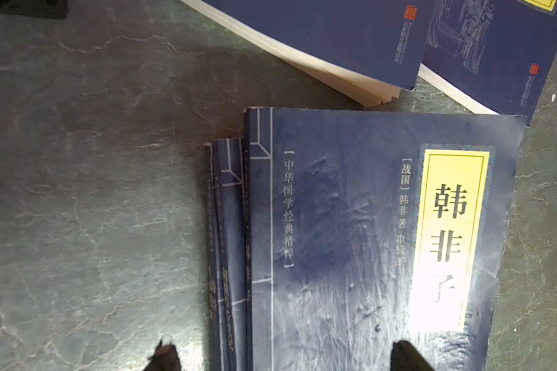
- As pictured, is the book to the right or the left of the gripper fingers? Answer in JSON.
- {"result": "right"}
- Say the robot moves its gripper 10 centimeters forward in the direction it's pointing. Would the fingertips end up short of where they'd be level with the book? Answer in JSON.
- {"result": false}
